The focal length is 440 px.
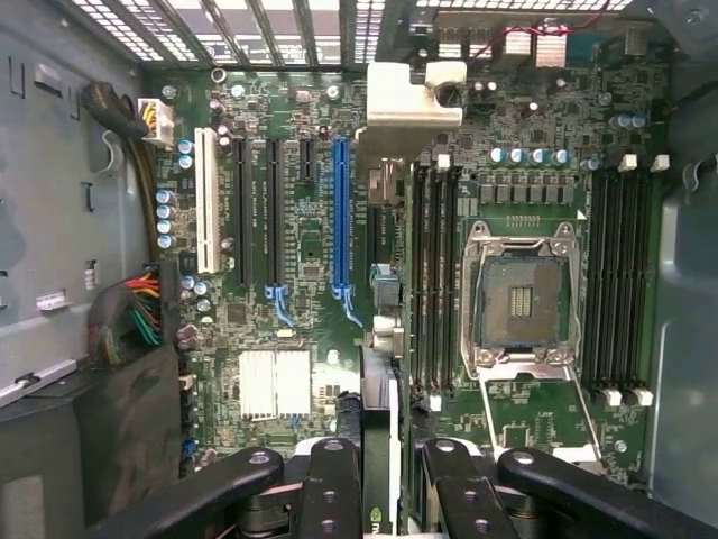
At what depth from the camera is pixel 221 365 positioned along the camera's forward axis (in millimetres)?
285

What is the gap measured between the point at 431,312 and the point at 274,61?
17.9cm

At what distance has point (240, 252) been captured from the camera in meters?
0.274

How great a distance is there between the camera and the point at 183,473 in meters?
0.284

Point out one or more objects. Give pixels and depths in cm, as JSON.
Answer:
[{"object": "gpu", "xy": [378, 387], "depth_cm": 13.9}, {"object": "motherboard", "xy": [291, 326], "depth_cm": 28.3}, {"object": "open CPU socket", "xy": [521, 298], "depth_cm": 28.4}]

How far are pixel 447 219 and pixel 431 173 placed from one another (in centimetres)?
3.0

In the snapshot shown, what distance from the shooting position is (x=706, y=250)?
0.252 metres

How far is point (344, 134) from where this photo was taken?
0.274 meters

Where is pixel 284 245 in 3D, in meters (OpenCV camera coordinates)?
(-0.046, -0.018, 0.277)

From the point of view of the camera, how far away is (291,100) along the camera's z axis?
271 millimetres

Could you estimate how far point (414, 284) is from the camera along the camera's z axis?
0.281 m

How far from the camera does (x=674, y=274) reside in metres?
0.276

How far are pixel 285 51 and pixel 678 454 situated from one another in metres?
0.335

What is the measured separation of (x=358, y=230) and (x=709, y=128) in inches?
8.20

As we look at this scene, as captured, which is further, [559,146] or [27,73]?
[559,146]

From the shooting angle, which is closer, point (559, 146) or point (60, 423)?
point (60, 423)

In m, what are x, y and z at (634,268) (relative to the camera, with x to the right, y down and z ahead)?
(0.179, -0.004, 0.284)

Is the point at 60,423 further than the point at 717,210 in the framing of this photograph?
No
